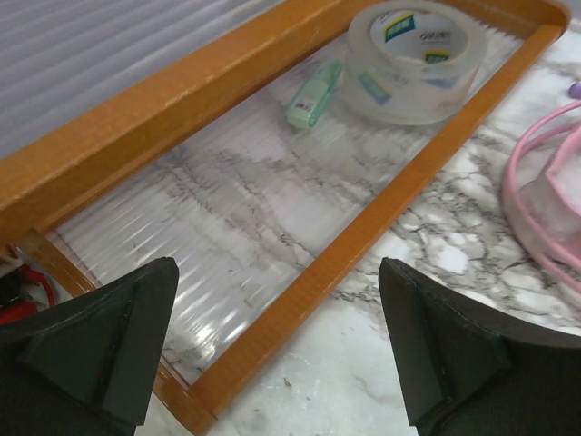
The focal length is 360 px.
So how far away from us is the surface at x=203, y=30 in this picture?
36.8 centimeters

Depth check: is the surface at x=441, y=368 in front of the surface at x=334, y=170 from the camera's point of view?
yes

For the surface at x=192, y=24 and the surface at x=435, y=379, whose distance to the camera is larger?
the surface at x=192, y=24

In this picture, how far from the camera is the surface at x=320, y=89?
30.1 centimeters

